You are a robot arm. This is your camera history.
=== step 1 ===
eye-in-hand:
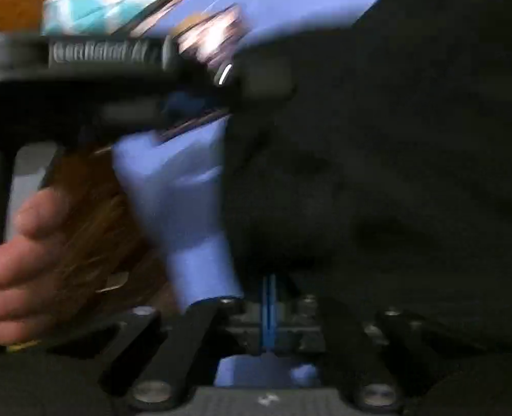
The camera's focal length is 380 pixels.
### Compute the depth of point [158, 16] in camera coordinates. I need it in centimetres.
54.2 centimetres.

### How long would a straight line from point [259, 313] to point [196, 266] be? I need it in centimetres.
13.6 centimetres.

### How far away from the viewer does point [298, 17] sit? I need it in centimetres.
32.4 centimetres.

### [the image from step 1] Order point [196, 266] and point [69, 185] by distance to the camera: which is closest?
Point [196, 266].

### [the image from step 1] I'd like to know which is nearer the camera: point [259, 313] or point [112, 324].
Point [112, 324].

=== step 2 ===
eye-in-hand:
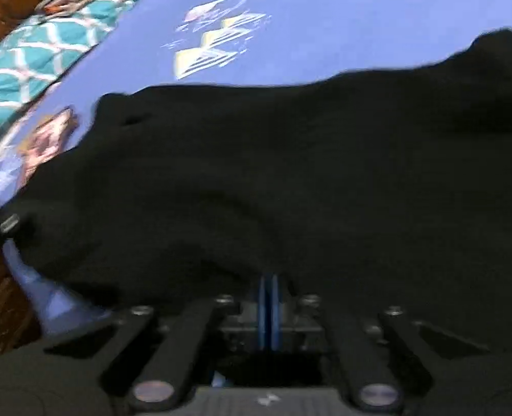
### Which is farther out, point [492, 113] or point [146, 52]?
Point [146, 52].

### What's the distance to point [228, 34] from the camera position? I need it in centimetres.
44.7 centimetres.

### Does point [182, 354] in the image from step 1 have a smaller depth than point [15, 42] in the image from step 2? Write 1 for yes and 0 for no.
1

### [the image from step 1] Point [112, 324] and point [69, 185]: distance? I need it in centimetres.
61.3 centimetres.

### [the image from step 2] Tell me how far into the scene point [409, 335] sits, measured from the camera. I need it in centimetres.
7.6 centimetres.

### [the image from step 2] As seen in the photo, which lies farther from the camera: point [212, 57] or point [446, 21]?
Point [212, 57].

